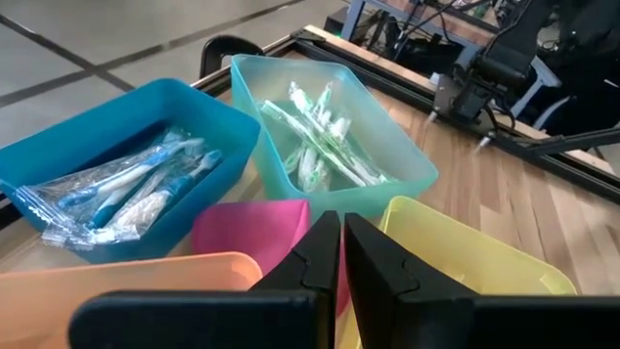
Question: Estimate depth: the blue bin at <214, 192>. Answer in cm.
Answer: 29.8 cm

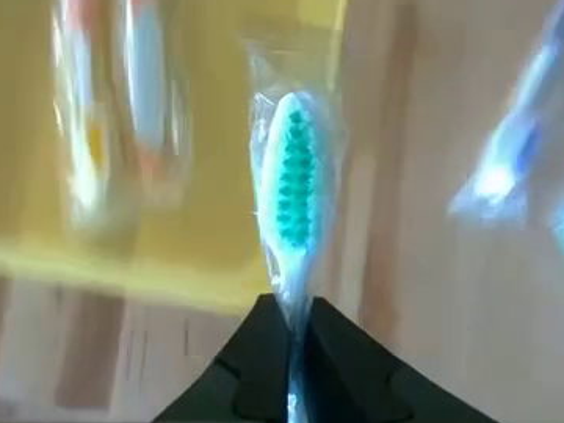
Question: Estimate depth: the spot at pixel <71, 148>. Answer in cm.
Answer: 19.4 cm

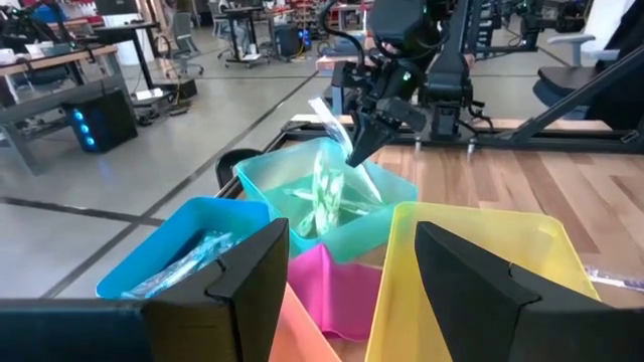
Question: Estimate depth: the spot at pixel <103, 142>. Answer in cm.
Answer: 312.2 cm

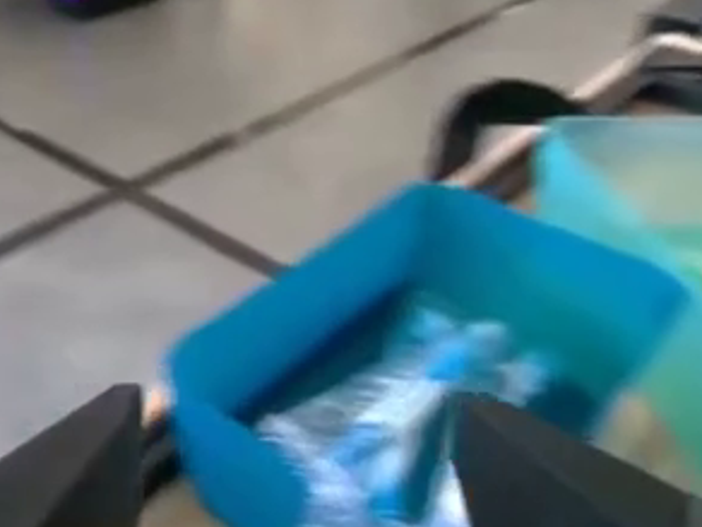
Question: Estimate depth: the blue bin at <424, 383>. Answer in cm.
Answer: 28.1 cm

